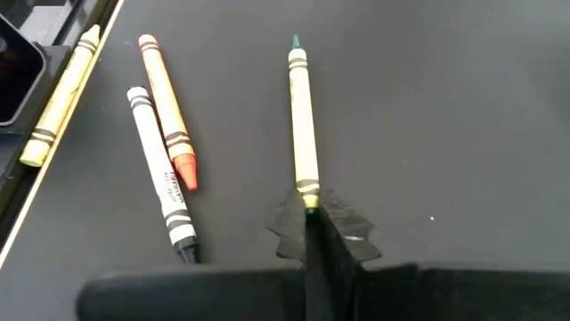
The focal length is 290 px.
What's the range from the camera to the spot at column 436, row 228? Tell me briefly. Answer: Looking through the camera, the spot at column 436, row 228 is about 11 cm away.
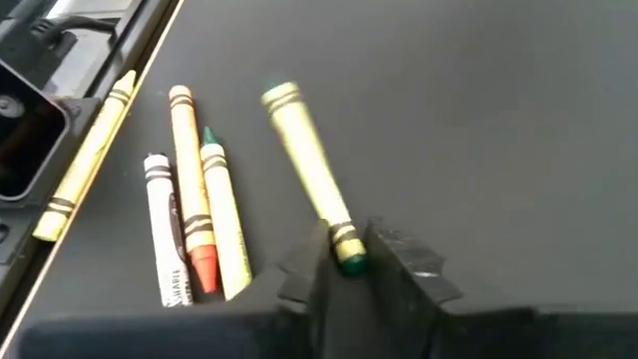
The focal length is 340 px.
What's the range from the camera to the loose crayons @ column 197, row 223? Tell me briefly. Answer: Looking through the camera, the loose crayons @ column 197, row 223 is about 11 cm away.
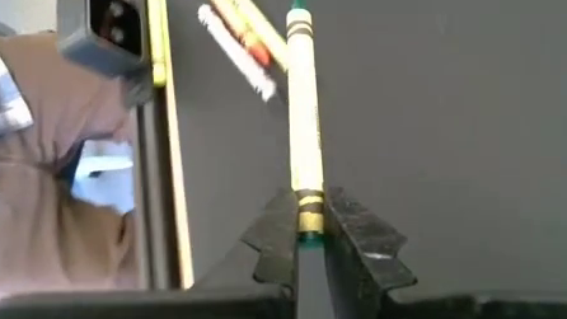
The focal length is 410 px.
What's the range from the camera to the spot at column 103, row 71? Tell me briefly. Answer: Looking through the camera, the spot at column 103, row 71 is about 25 cm away.
